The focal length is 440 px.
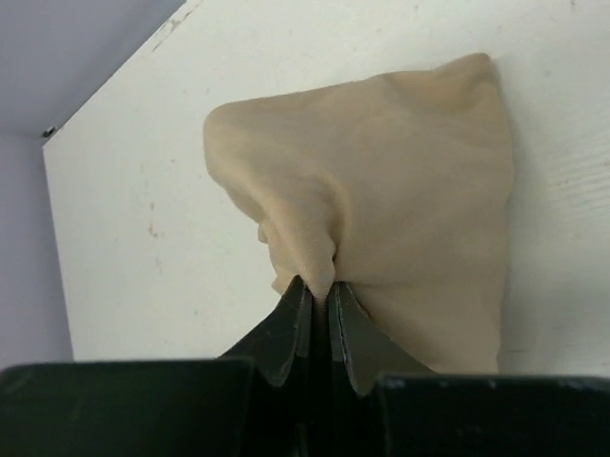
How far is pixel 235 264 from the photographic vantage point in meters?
0.462

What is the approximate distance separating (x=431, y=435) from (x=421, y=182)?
0.685 feet

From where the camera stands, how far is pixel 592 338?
0.829ft

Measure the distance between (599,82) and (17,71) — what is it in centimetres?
68.8

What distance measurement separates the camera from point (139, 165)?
1.904 ft

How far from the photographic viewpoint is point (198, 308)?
1.658 ft

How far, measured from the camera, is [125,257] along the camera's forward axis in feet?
2.010

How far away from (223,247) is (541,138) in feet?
1.057

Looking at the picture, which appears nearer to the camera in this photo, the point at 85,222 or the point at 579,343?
the point at 579,343

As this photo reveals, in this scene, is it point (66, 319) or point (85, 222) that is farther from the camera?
point (66, 319)

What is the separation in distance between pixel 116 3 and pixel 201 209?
267mm

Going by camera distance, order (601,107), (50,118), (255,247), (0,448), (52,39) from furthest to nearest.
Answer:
(50,118) > (52,39) > (255,247) > (601,107) > (0,448)

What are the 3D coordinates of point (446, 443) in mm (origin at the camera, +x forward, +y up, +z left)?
(30, -15, -10)

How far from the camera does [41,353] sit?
73.5cm

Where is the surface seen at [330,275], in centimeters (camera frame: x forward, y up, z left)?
(13.5, -1.4, -0.8)

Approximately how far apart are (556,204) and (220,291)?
33.9 cm

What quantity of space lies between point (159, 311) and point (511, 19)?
48.9cm

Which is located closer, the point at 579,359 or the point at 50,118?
the point at 579,359

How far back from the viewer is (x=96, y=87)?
0.675 m

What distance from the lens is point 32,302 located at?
746 millimetres

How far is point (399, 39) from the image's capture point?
0.331 m

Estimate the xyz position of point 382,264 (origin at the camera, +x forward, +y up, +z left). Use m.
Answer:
(0.161, -0.013, -0.029)

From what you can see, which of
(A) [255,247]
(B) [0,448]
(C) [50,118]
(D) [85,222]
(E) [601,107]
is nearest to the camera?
(B) [0,448]
